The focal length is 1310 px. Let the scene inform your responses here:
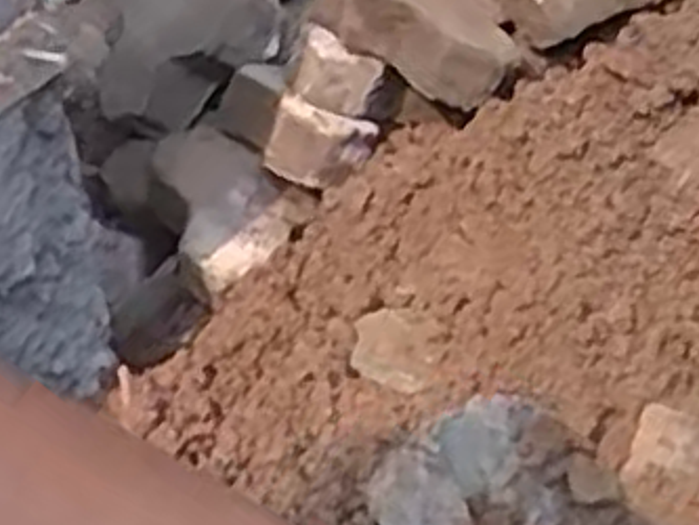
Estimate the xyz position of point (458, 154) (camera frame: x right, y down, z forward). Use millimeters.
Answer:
(86, -85, 1029)

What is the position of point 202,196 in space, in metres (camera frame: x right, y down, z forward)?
(-0.128, -0.058, 1.148)

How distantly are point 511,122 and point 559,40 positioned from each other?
14.3 cm

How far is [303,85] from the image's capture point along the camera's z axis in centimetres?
111.6

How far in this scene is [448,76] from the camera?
3.485 ft

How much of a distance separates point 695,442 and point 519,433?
0.140 m

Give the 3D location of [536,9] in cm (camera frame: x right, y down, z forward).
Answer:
(15.7, -21.2, 109.7)

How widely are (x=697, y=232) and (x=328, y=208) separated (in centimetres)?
29.6

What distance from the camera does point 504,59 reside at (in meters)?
1.055

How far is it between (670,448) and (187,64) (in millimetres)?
578

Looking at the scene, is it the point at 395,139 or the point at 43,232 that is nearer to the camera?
the point at 43,232

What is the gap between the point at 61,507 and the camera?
0.336m

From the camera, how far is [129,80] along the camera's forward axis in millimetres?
1283

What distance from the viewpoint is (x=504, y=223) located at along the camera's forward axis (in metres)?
1.004

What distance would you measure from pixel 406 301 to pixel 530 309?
0.130m

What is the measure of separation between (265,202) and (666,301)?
35.9cm

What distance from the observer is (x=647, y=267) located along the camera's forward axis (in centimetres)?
100.3

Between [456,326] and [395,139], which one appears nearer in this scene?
[456,326]

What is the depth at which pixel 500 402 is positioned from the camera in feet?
3.052

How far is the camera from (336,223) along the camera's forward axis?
106.2 centimetres
